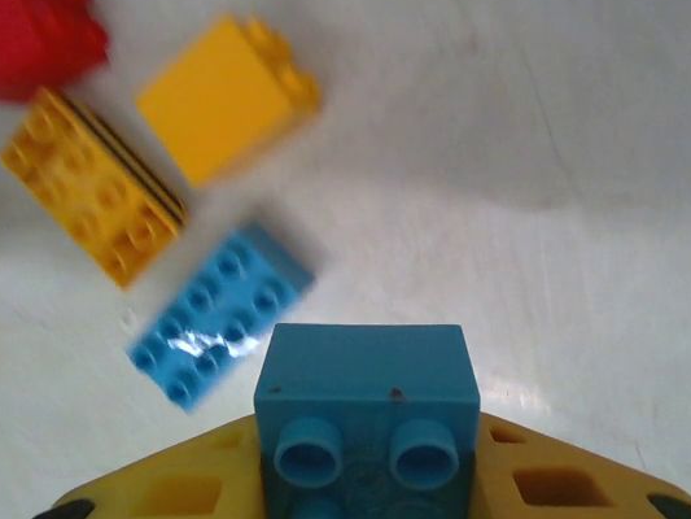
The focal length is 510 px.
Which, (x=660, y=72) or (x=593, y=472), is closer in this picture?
(x=593, y=472)

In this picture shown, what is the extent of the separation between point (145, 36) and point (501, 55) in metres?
0.119

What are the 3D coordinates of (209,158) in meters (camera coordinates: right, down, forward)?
(-0.039, -0.029, 0.146)

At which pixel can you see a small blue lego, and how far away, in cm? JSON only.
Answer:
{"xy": [367, 437], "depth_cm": 7.4}

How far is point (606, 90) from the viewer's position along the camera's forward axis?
0.149 metres

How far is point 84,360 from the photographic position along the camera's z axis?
21.0 centimetres

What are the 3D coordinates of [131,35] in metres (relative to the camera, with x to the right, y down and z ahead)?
(-0.074, -0.077, 0.175)

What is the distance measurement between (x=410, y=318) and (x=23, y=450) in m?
0.183

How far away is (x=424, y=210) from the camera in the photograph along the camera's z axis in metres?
0.169

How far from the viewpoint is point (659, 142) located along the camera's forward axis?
15.0 centimetres

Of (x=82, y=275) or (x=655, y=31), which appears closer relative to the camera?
(x=655, y=31)

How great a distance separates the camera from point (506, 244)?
166 mm

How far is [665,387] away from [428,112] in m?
0.120

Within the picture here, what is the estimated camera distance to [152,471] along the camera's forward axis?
0.234ft

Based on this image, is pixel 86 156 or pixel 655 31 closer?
pixel 655 31

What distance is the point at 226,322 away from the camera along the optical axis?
16.9cm

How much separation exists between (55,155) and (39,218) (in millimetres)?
41

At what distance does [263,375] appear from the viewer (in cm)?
7.7
